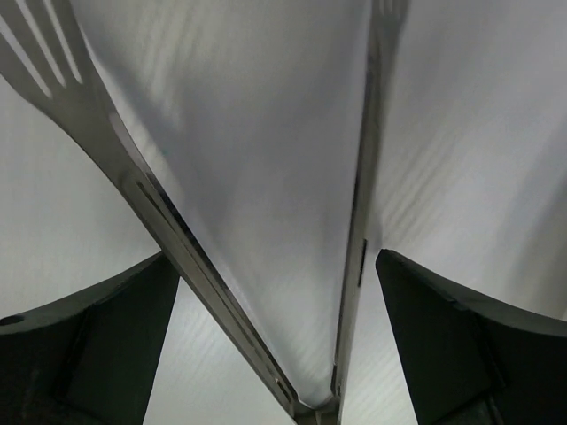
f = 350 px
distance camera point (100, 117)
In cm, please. Depth: 12.3 centimetres.
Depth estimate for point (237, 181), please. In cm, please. Around 13.7 centimetres.
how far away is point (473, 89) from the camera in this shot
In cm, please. Looks like 12.0 centimetres.
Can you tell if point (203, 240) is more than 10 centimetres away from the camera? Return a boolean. True
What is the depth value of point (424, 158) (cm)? Approximately 13.3 centimetres.
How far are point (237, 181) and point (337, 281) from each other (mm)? 68 millimetres
